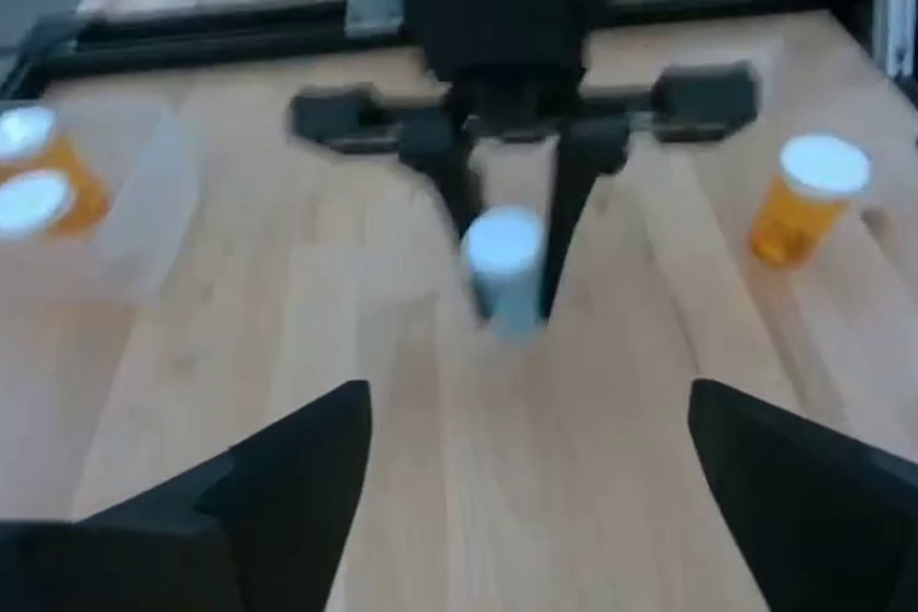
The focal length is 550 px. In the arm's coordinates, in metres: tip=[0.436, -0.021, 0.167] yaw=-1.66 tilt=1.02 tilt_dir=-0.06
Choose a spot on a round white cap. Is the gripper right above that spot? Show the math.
Round white cap: at (825, 164)
Going straight down, the gripper lands at: (527, 591)
Error right in the image ≈ 0.169 m
Error up in the image ≈ 0.190 m
Image right, in the arm's axes = (cos(yaw), sin(yaw)) = (cos(-1.66), sin(-1.66)) = (-0.089, -0.996)
Image up, in the arm's axes = (-sin(yaw), cos(yaw)) = (0.996, -0.089)
Move = error right × image right + error up × image up = 0.169 × (-0.089, -0.996) + 0.190 × (0.996, -0.089) = (0.174, -0.185) m
Goal = tip + move = (0.436, -0.021) + (0.174, -0.185) = (0.610, -0.206) m
Length of the move = √(0.174² + (-0.185)²) = 0.254 m
Lined up (within 0.02 m)? 0.254 ≥ 0.02, so no
